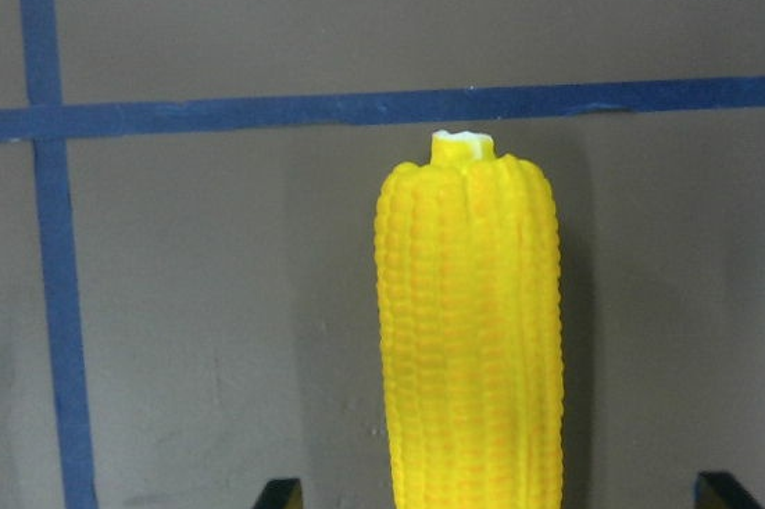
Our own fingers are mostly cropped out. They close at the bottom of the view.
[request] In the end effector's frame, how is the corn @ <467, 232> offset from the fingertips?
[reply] left: 0.7cm; up: 6.4cm; forward: 0.7cm
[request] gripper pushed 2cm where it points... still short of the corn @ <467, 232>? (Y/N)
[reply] N
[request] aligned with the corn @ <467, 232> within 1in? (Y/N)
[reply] N
